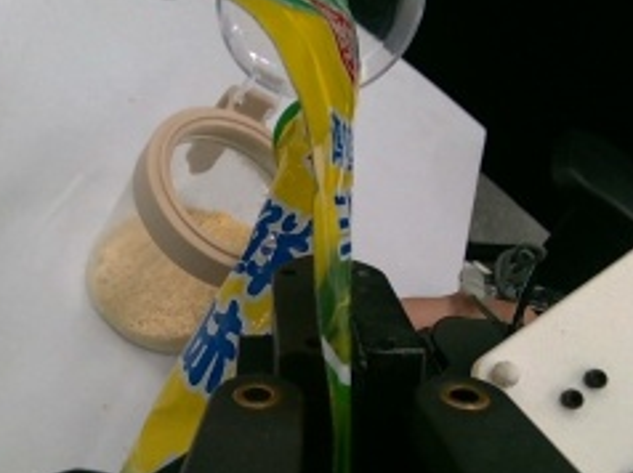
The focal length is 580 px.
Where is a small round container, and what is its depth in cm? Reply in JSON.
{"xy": [174, 237], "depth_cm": 21.3}
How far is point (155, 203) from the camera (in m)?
0.212
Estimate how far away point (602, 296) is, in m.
0.124
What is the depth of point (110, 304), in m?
0.276
